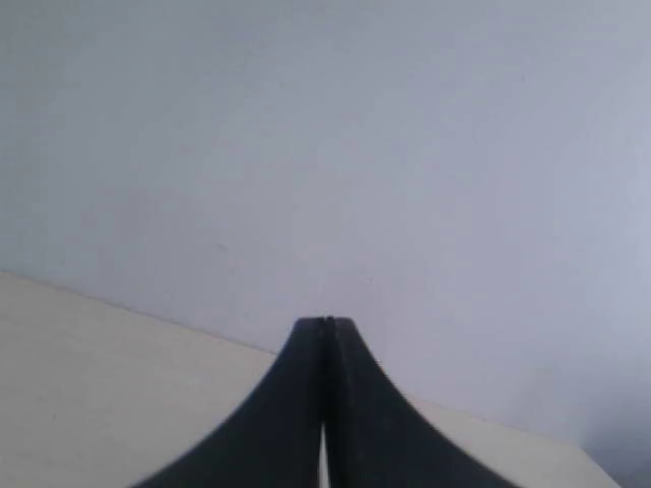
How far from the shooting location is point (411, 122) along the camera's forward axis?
0.654 meters

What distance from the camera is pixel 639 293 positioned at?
0.851 meters

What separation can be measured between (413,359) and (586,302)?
0.993ft

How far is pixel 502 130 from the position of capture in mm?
687

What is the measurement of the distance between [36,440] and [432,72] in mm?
568

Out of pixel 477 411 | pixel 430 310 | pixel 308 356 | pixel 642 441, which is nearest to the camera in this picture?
pixel 308 356

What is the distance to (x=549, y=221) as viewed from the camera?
75.9cm

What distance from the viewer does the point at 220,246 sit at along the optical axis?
0.662m

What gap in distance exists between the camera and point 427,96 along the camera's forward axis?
64.5cm

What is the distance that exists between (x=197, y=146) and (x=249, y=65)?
11.5cm

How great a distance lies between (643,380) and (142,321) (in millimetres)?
885

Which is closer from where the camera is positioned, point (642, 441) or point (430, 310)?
point (430, 310)

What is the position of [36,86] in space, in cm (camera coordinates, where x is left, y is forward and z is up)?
(31.0, 54.7, 14.5)

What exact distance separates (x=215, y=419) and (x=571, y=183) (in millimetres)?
586

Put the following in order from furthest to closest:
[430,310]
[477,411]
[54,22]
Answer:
[477,411] → [430,310] → [54,22]

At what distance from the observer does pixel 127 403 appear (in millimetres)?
505

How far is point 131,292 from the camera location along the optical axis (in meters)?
0.659

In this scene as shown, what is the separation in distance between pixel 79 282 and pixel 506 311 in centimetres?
62.8

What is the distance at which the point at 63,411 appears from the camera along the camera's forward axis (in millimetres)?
456

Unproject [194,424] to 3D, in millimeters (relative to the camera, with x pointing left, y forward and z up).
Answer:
(133, 521, -210)

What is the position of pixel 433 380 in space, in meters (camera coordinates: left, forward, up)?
(-0.183, 0.834, -0.264)

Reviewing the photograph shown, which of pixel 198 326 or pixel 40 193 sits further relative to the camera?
pixel 198 326

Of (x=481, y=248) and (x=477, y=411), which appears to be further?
(x=477, y=411)
